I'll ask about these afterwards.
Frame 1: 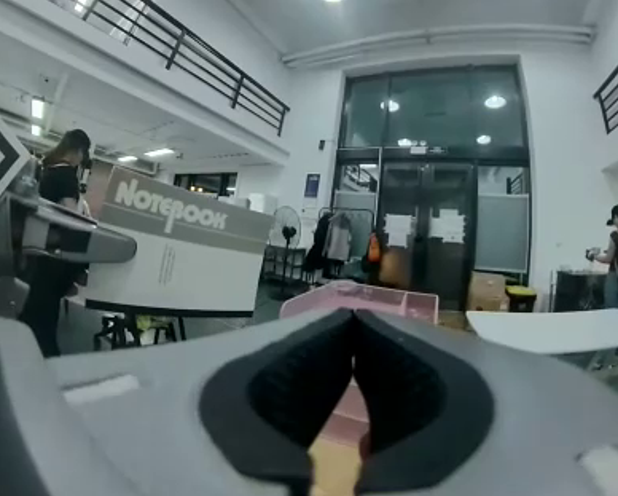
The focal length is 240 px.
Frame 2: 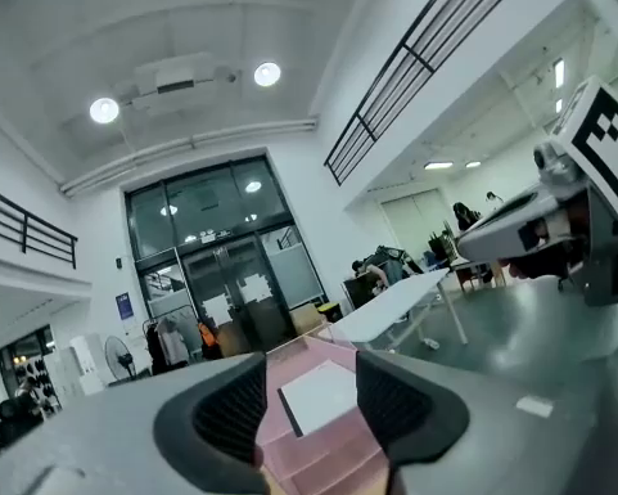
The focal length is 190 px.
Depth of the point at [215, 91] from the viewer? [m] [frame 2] 3.03 m
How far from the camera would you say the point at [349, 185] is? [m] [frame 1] 4.38 m
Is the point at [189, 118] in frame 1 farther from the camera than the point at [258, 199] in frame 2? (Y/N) N
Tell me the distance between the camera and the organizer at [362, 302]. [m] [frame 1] 0.72 m
